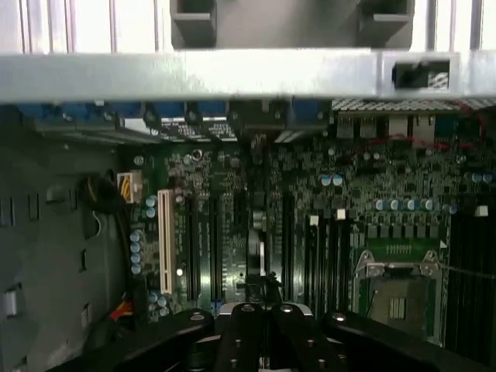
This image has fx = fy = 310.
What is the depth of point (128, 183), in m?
0.235
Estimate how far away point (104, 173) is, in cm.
23.2
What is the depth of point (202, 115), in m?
0.144
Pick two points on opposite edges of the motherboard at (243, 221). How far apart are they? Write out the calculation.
Actual size ≈ 27.4 cm
Opposite edges: (130, 218), (451, 229)
Size in pixels = sqrt((451 - 130)^2 + (229 - 218)^2) = 321 px
